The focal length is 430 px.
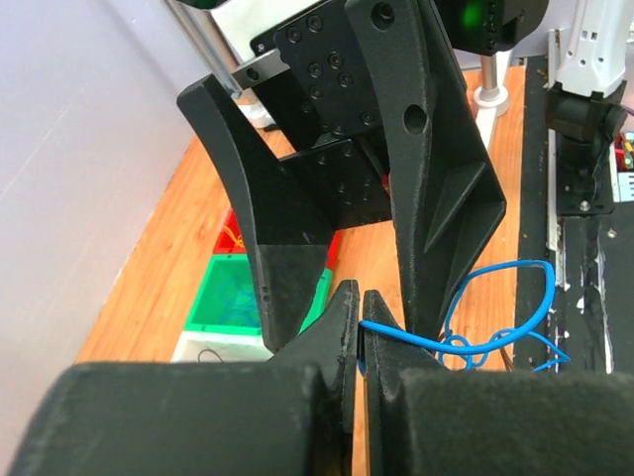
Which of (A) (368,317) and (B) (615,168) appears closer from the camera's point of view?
(A) (368,317)

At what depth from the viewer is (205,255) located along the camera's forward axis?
0.785 meters

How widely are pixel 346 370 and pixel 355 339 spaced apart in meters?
0.020

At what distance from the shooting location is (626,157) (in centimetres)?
55.7

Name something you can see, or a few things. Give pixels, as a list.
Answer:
- blue cable [510,315]

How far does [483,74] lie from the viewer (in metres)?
0.654

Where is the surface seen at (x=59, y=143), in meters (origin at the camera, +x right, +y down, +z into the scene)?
(-0.419, -0.155, 0.747)

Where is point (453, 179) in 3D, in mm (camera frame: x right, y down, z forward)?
(54, -23, 164)

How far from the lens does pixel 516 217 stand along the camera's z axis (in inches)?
22.95

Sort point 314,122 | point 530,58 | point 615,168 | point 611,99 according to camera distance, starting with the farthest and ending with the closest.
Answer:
point 530,58
point 615,168
point 611,99
point 314,122

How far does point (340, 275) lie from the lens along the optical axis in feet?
2.128

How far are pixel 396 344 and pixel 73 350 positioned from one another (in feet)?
2.698

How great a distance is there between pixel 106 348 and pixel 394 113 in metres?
0.758

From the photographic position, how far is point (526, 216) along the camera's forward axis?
0.581 metres

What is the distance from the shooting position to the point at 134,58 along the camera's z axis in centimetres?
86.7

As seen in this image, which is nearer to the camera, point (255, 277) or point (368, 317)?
point (368, 317)

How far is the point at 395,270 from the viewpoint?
2.020ft

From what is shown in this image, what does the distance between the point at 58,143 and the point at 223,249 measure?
0.338 m
